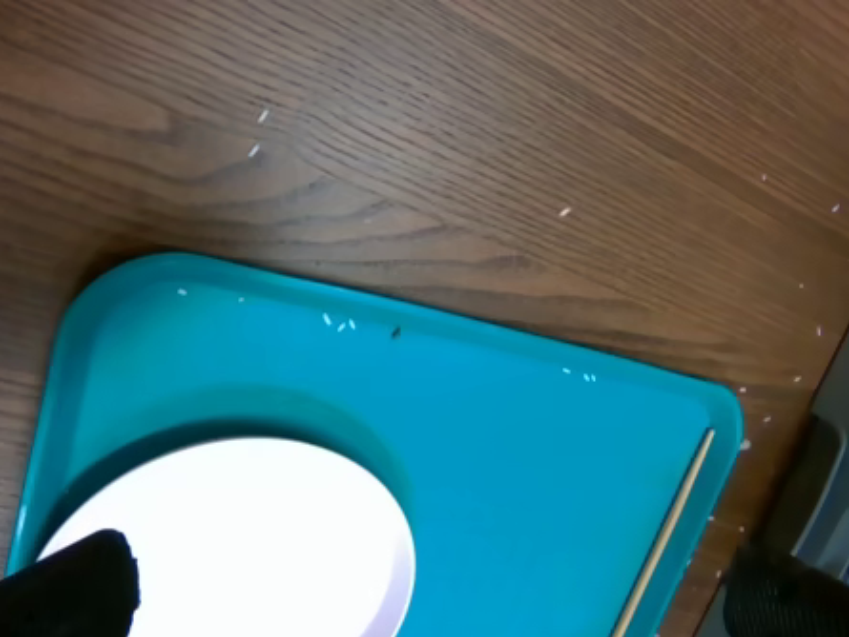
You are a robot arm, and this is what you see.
Operator: The thin light wooden chopstick within 80 cm of the fingers' ends?
Robot: yes
Operator: Is the teal tray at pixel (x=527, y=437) less than 50 cm from where the fingers end?
Robot: yes
